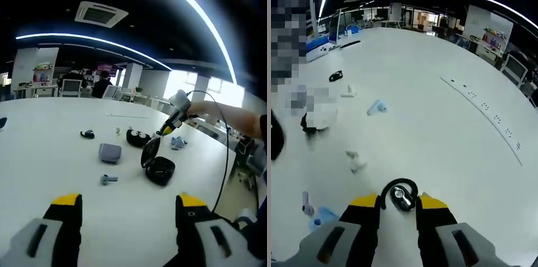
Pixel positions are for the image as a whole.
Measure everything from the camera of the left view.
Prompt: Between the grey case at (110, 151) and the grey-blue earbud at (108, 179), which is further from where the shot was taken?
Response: The grey case

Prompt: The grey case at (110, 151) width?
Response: ~4.8cm

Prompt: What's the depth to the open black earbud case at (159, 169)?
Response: ~23.4cm

